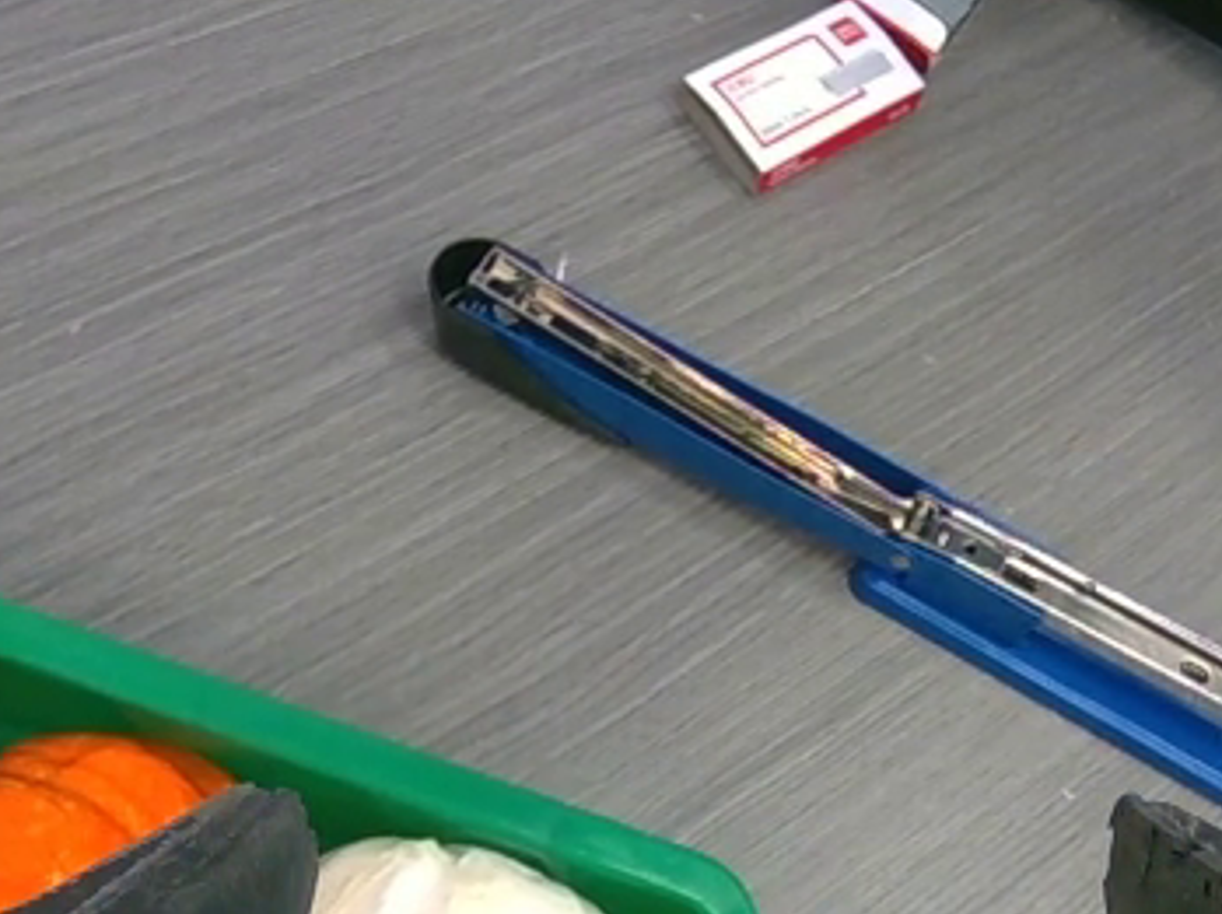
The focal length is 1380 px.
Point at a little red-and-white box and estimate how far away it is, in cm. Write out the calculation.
Location: (821, 85)
Edge pixels: (773, 36), (836, 149)
Size in the image = √((836 − 773)² + (149 − 36)²) = 129 px
True size ≈ 4.1 cm
Depth = focal length × true size / size in the image = 1380 × 4.1 / 129 = 43.9 cm
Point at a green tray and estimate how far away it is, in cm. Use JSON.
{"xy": [26, 674], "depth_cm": 27.0}
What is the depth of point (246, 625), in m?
0.341
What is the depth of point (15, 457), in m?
0.338
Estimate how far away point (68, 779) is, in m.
0.253
